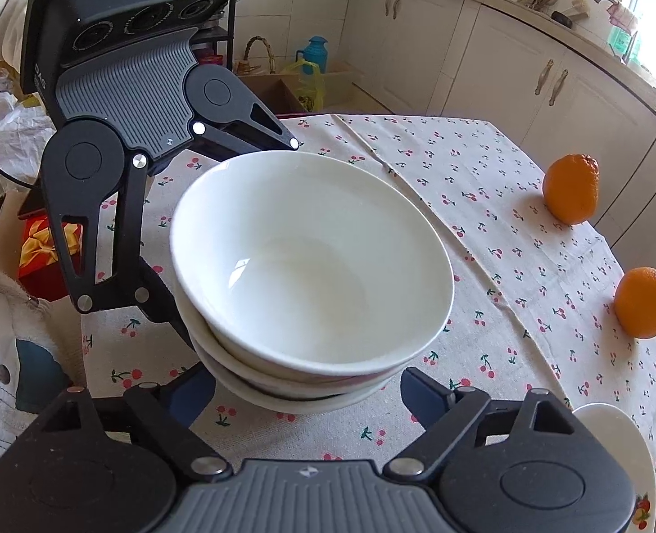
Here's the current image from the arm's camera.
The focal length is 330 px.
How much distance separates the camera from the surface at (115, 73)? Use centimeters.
I'd say 11.7 centimeters.
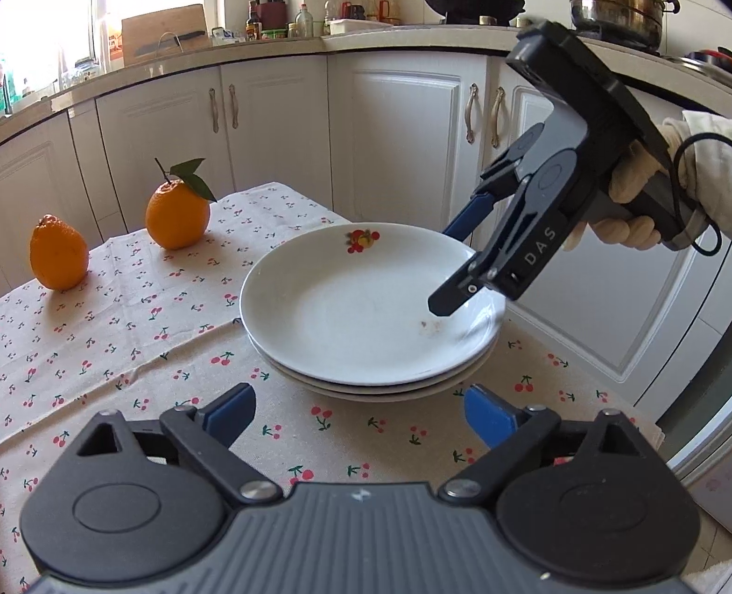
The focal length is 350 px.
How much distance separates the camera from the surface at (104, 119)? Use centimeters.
I'd say 65.5 centimeters.
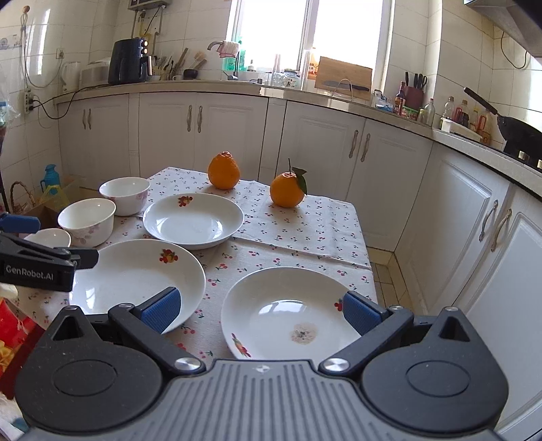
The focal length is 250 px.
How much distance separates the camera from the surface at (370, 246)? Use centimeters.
I'd say 135.0 centimeters.
